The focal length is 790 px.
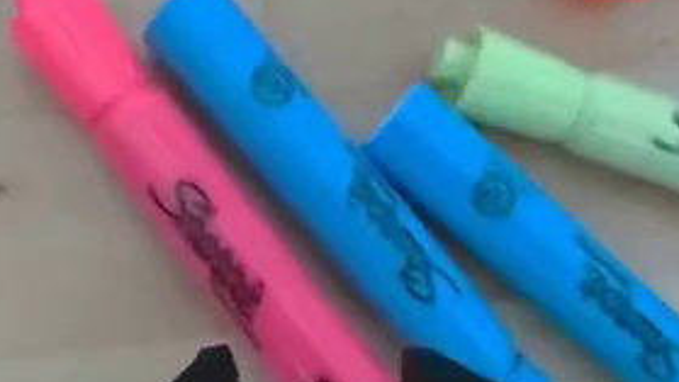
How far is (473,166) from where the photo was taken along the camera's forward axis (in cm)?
15.8

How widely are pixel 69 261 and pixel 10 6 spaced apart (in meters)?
0.055

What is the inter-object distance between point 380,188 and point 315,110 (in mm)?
20

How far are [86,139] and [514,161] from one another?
93mm

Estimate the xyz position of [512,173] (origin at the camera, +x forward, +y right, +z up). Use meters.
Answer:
(0.161, 0.033, 0.003)

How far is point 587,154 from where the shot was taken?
17.6cm

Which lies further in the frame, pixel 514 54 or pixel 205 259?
pixel 514 54

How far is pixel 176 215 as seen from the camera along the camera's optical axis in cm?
14.5

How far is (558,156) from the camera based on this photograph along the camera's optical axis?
183 mm

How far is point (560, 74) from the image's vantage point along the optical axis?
0.555 ft

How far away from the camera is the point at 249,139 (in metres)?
0.152

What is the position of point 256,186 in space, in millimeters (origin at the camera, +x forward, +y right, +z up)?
(163, -18, 1)

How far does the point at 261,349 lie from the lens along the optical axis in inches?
5.84

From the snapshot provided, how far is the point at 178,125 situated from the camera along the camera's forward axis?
0.487 ft

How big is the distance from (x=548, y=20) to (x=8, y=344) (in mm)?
137

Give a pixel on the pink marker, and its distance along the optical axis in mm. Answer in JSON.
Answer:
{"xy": [186, 222], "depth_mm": 145}
